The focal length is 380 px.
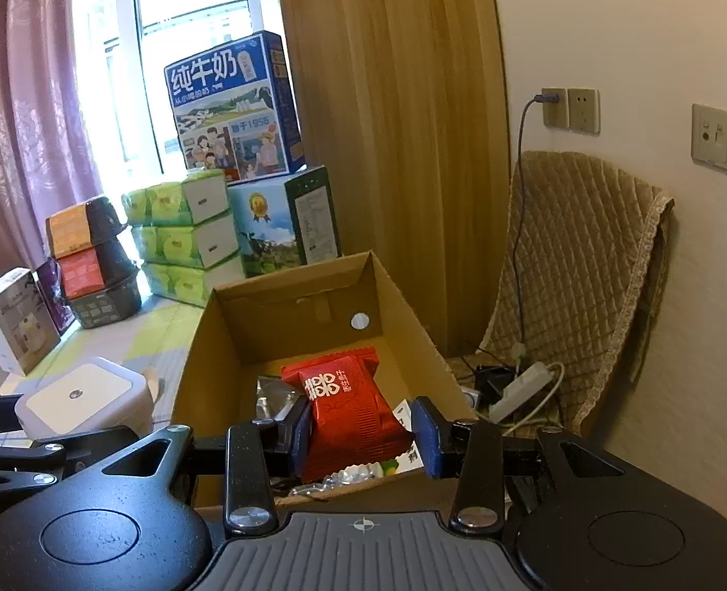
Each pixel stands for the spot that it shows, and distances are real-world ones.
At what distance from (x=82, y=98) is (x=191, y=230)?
4.204 feet

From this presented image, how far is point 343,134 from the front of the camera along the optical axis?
780 millimetres

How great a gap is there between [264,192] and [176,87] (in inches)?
11.45

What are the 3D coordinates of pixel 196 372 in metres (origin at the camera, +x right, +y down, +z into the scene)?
(-0.160, 0.073, 0.343)

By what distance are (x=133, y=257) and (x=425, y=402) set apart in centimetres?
83.1

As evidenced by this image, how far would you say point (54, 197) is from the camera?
1.306 metres

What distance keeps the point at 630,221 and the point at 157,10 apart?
7.451 feet

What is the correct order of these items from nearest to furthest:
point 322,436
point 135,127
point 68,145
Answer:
point 322,436 → point 68,145 → point 135,127

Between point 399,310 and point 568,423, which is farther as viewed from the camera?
point 568,423

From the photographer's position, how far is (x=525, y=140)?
0.813m

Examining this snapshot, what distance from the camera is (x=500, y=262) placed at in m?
1.022

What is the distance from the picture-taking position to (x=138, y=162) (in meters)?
1.549

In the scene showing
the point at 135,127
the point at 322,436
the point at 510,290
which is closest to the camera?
the point at 322,436

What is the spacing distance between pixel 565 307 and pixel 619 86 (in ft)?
1.445

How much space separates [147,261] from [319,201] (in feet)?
1.323

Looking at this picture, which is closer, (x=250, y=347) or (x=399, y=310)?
(x=399, y=310)

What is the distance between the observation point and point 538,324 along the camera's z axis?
797 millimetres

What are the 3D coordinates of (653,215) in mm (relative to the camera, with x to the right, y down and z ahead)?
(431, -125, 453)

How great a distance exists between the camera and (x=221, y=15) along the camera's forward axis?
158.6 cm

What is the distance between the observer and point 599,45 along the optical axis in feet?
1.613

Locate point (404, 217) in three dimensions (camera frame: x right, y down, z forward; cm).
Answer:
(9.6, -18.4, 89.6)

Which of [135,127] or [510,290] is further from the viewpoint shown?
[135,127]

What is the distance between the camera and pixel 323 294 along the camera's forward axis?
50.1 centimetres
